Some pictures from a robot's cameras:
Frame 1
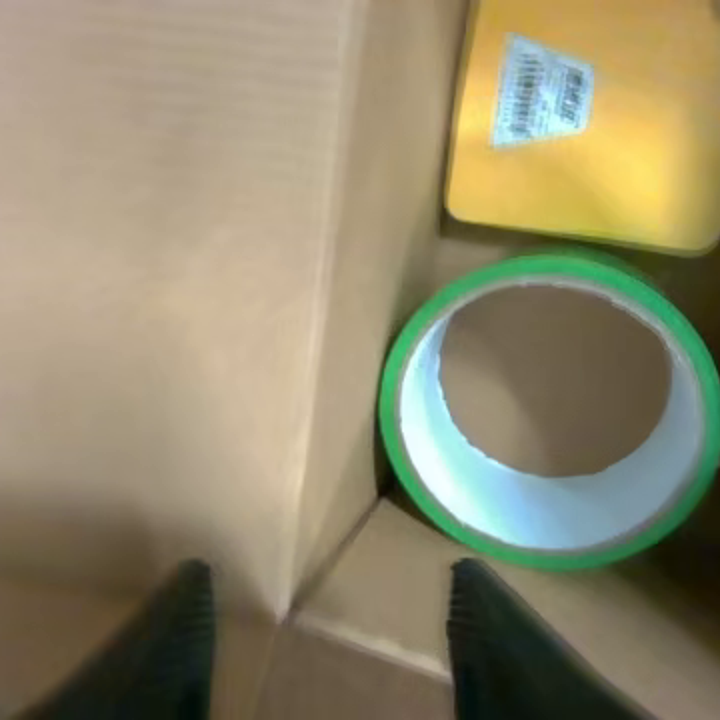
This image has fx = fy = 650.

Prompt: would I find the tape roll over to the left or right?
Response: right

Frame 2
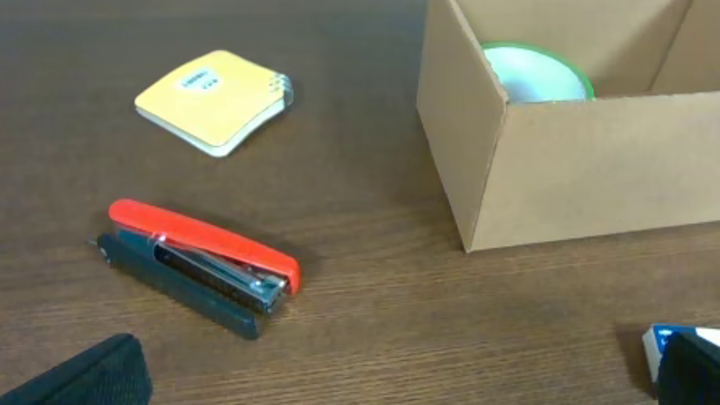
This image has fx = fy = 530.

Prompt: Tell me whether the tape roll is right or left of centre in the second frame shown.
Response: right

